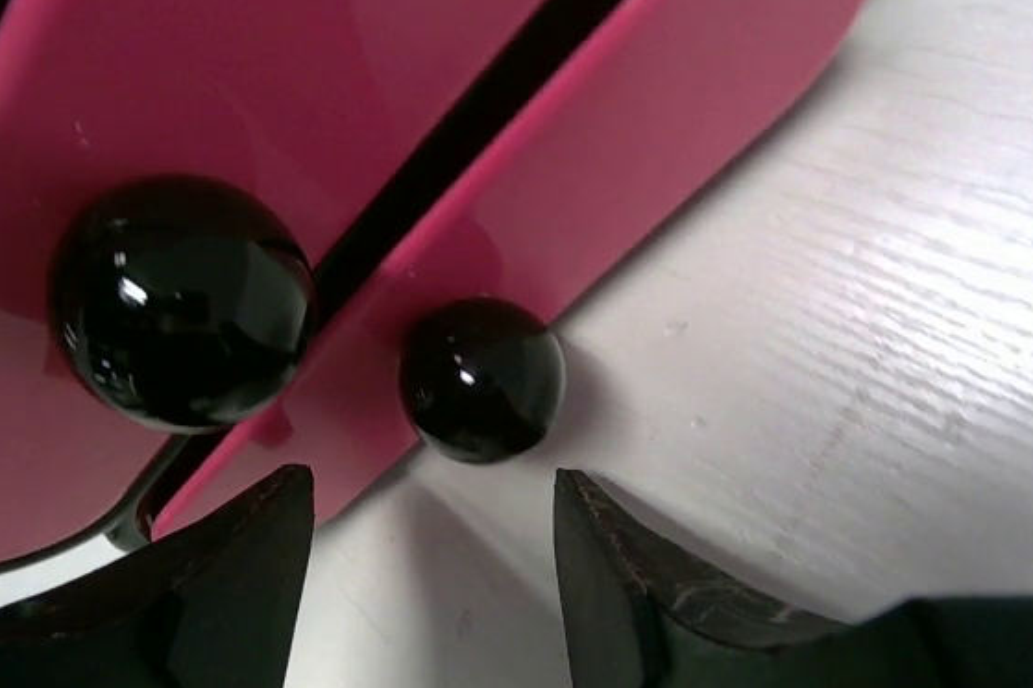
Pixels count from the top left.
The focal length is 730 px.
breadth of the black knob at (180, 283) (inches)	1.2
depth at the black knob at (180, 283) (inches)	3.2
